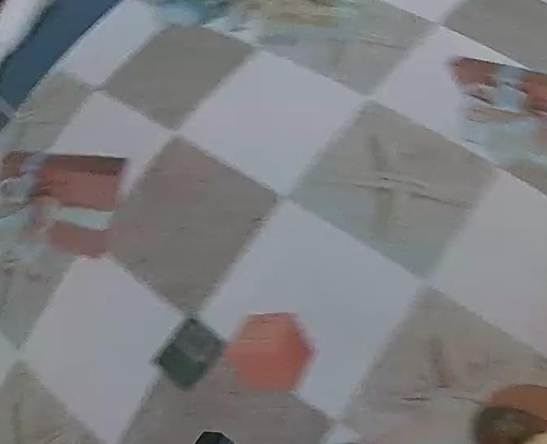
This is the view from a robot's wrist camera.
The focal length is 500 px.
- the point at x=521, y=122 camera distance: 20 centimetres.
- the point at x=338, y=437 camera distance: 16 centimetres.
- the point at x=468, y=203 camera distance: 19 centimetres.
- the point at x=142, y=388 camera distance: 18 centimetres.
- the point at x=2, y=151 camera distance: 25 centimetres.
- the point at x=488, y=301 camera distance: 17 centimetres.
